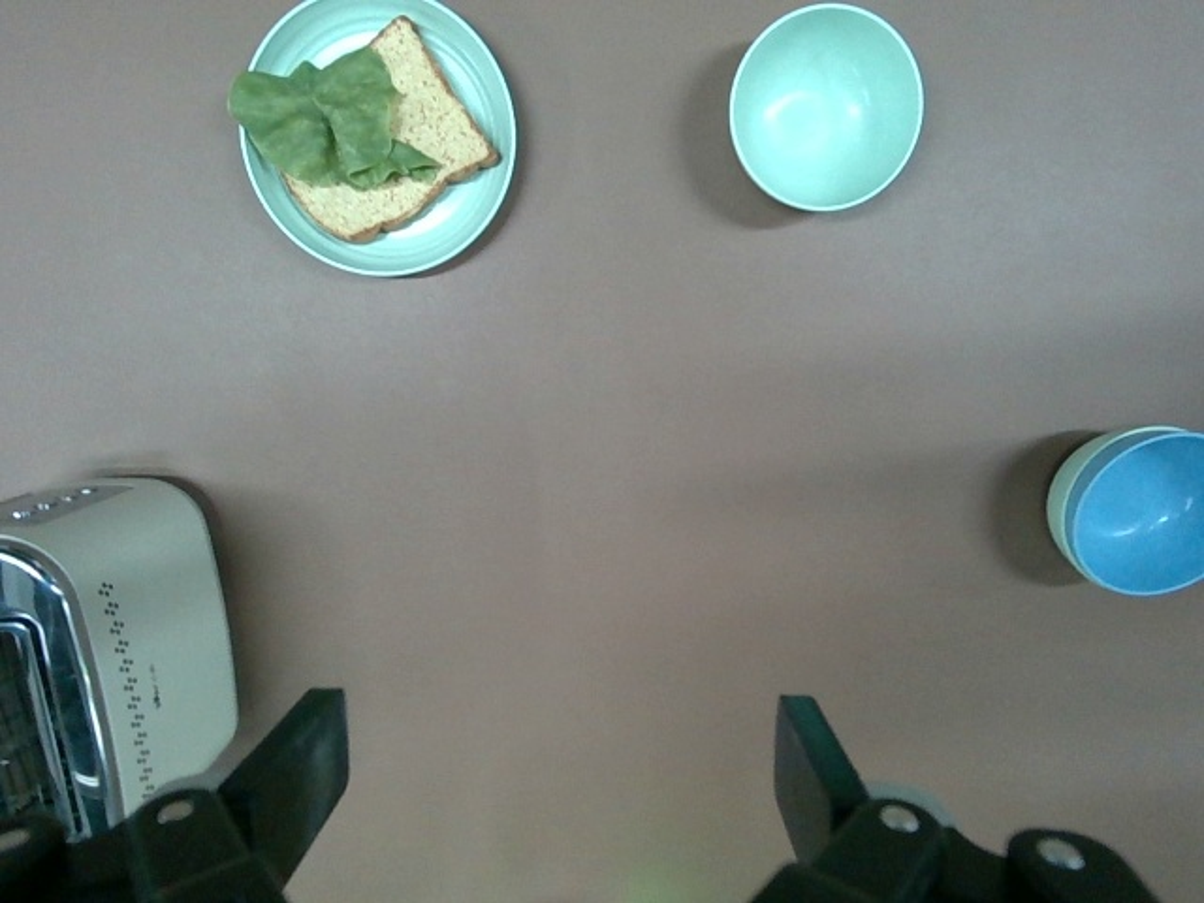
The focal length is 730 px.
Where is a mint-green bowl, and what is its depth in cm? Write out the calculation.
Position in the image: (824, 113)
Endpoints: (730, 107), (922, 107)
Size in the image = 922 − 730 = 192 px
Actual size ≈ 13.4 cm
Distance from the camera = focal length × actual size / size in the image = 730 × 13.4 / 192 = 50.9 cm
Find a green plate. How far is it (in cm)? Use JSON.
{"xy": [324, 29], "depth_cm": 52.8}
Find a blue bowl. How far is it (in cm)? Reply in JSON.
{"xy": [1135, 516], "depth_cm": 59.9}
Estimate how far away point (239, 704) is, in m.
0.635
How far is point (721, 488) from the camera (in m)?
0.608
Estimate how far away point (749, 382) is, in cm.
59.2
